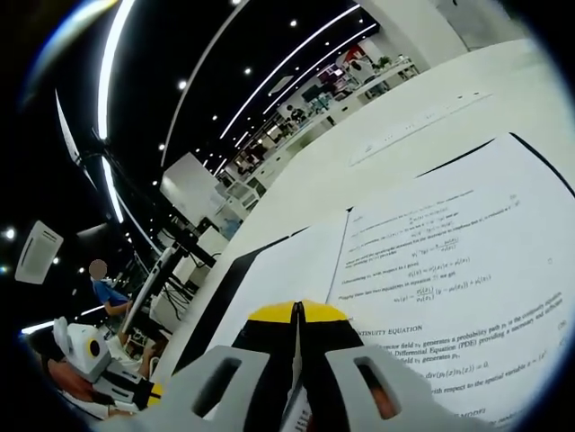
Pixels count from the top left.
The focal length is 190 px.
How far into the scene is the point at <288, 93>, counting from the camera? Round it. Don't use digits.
Four hundred ninety-three centimetres.
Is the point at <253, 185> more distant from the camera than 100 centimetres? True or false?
True.
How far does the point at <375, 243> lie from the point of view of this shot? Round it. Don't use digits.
Fourteen centimetres.
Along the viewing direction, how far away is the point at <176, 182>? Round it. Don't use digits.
Three hundred eighty-seven centimetres.
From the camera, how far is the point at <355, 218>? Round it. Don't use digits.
Eighteen centimetres.
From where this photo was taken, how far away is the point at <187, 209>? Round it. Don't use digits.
Three hundred ninety centimetres.
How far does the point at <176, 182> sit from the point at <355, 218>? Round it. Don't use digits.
Four hundred seventy-six centimetres.
